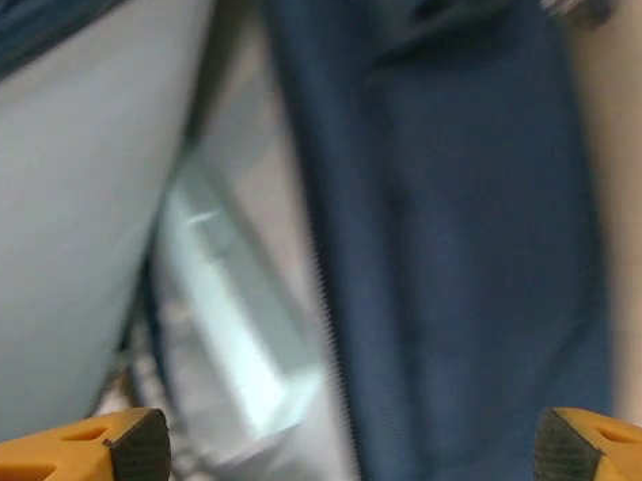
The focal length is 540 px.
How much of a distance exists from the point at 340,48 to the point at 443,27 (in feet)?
0.101

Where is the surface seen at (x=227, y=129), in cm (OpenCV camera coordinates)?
(-5.2, -6.2, 30.3)

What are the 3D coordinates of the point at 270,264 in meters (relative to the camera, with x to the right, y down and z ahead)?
(-0.027, 0.013, 0.288)

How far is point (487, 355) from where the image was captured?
15.1 cm

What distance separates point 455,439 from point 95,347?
0.258m

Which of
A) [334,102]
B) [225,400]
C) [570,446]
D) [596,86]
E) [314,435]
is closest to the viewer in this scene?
[570,446]

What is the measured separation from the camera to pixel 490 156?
15.7 centimetres

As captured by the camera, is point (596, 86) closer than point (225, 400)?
Yes

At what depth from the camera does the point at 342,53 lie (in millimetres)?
145

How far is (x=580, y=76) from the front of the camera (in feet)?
0.688

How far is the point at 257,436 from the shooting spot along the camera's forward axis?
295mm

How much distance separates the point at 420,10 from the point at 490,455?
0.130 m

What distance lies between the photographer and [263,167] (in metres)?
0.287

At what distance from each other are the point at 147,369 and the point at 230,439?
0.090 metres

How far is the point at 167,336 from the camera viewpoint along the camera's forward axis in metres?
0.356

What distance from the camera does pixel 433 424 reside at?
146 mm

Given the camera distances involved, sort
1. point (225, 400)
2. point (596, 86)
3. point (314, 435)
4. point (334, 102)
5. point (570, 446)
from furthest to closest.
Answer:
point (225, 400) > point (314, 435) > point (596, 86) > point (334, 102) > point (570, 446)

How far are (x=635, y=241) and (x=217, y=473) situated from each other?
0.840ft

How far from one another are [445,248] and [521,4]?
0.292 ft

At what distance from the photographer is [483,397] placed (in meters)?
0.151

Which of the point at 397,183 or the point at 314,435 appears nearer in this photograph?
the point at 397,183

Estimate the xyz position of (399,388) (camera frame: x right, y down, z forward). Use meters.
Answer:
(0.021, 0.040, 0.143)

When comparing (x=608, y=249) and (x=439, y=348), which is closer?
(x=439, y=348)
